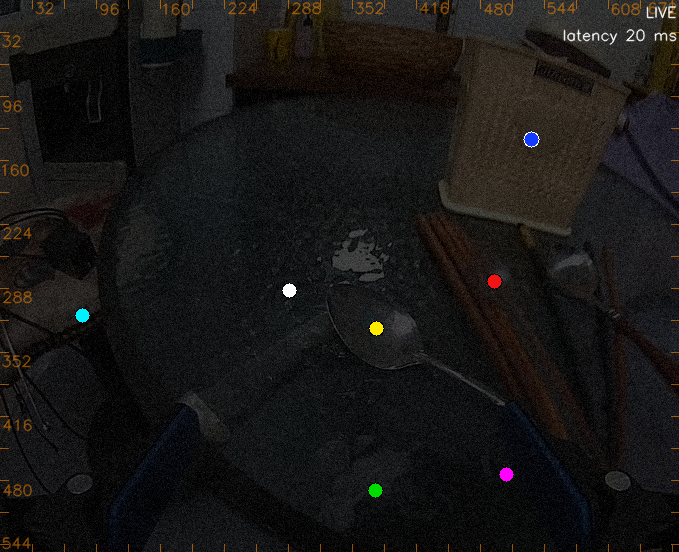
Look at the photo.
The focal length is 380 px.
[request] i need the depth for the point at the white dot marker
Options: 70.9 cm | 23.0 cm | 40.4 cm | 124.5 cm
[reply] 23.0 cm
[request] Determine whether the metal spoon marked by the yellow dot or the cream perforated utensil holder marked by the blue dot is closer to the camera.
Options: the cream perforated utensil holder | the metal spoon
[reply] the metal spoon
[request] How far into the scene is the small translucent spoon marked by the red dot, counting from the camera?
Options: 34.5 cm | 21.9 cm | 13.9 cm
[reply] 21.9 cm
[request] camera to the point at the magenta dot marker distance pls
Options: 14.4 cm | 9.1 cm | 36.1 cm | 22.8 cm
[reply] 14.4 cm
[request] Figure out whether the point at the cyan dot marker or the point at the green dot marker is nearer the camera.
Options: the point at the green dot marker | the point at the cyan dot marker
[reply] the point at the green dot marker
